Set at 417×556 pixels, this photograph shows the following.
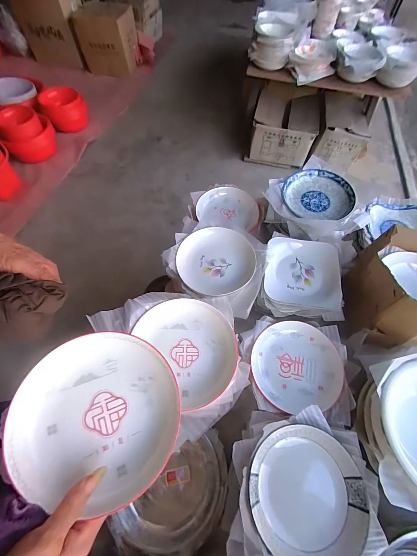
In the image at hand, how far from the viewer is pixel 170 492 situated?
0.525 meters

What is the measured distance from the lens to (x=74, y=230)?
58.62 inches

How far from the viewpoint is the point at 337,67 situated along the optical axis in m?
1.322

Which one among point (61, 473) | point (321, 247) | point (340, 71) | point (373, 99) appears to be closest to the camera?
point (61, 473)

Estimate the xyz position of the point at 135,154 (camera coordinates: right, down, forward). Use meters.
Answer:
(-0.542, -0.913, 1.871)

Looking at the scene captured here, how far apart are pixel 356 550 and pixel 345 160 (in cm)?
188.4

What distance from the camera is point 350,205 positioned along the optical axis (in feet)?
2.353

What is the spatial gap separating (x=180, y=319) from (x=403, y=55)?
5.655 ft

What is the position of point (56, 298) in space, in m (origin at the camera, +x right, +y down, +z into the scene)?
(-0.196, 0.027, 0.327)

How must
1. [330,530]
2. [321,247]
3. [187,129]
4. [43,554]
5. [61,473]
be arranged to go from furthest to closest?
[187,129], [321,247], [330,530], [61,473], [43,554]

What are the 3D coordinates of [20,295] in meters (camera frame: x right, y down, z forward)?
(-0.233, 0.022, 0.315)

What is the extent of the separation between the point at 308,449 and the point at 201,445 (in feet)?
0.724

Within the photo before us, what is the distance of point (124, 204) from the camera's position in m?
1.644

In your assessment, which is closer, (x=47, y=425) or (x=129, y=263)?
(x=47, y=425)

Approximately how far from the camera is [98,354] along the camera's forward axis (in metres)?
0.372

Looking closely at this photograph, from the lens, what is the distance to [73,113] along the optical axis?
1915 mm

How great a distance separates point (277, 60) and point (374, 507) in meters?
1.847

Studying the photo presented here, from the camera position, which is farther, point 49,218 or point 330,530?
point 49,218

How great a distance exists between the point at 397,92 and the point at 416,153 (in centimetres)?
73.1

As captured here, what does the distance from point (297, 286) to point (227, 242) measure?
21.0cm

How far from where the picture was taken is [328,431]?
47.8 cm

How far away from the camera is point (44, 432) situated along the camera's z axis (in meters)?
0.331

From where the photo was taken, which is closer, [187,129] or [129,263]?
[129,263]
